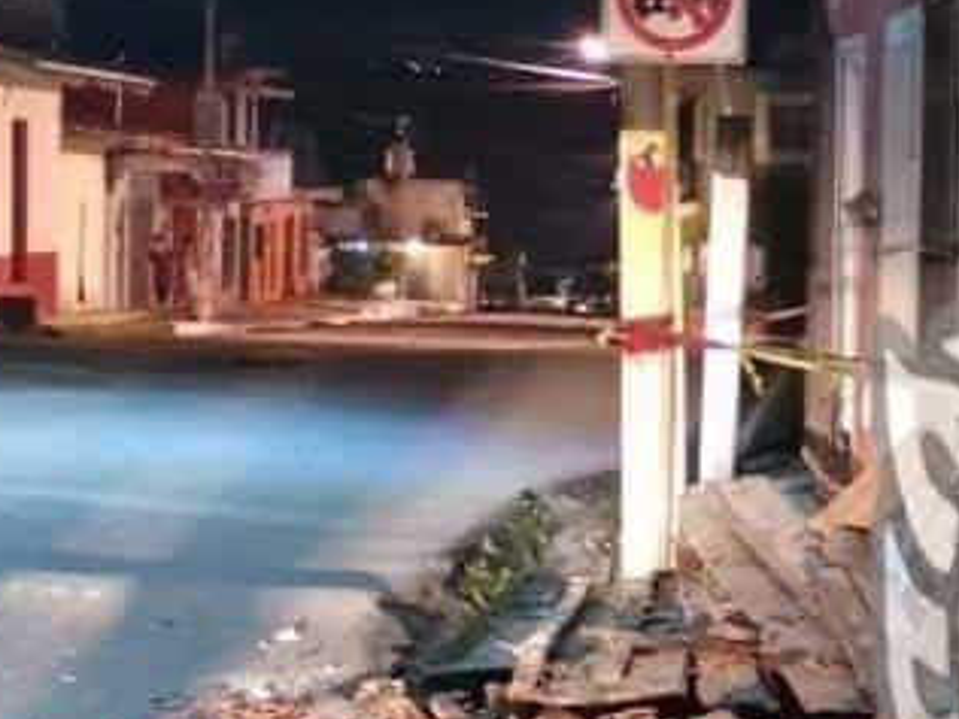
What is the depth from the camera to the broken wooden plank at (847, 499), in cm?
1216.4
